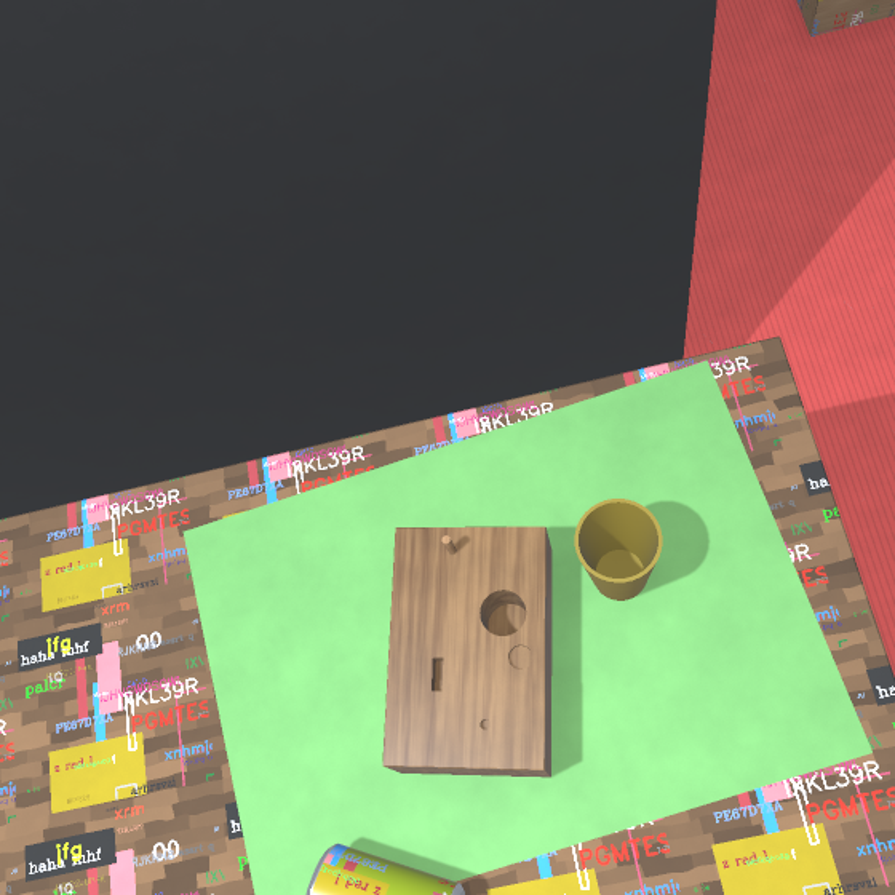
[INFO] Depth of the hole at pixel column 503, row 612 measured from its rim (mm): 52
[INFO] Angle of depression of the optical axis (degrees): 68
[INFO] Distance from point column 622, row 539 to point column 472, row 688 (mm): 183
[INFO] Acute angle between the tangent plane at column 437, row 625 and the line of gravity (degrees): 90
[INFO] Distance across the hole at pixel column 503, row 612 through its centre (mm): 37
